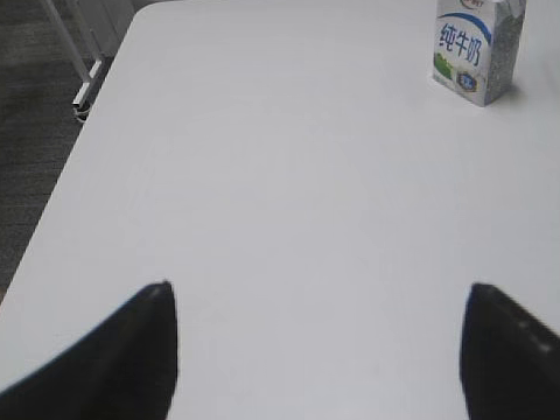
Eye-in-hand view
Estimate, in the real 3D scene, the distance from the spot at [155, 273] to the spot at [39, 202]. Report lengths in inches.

Approximately 43.5 in

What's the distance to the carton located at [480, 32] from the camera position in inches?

Approximately 16.9 in

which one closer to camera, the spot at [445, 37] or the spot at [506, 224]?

The spot at [506, 224]

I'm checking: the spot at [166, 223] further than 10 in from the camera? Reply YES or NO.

YES

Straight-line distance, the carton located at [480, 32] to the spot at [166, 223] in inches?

Approximately 11.2 in

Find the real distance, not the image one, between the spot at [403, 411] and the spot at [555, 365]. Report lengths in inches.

Approximately 10.5 in

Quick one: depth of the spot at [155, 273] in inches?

Approximately 16.6 in

